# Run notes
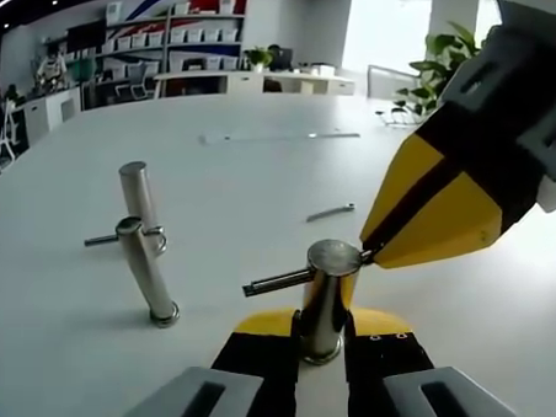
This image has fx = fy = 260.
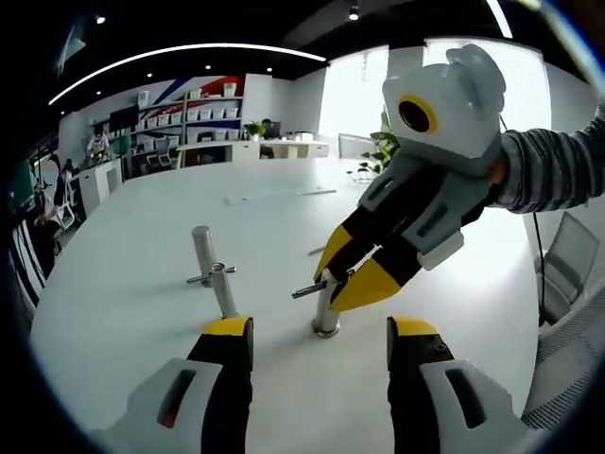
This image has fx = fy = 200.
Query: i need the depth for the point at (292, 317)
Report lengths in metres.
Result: about 0.175 metres
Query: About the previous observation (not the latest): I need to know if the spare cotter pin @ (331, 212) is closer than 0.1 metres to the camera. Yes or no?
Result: no
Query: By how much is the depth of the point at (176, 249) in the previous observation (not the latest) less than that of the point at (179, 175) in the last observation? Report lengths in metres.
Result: 0.460 metres
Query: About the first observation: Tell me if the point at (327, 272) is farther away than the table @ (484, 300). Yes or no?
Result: no
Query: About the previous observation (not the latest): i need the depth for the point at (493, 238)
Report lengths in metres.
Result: about 0.064 metres
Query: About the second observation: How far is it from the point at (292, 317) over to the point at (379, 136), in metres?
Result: about 0.732 metres
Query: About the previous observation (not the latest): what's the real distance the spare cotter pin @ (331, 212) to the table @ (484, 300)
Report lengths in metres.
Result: about 0.152 metres
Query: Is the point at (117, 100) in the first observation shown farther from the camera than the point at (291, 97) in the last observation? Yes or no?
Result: no
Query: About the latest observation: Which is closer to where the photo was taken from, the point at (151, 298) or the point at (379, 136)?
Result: the point at (151, 298)
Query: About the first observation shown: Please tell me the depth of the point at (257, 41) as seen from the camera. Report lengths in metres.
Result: about 4.389 metres
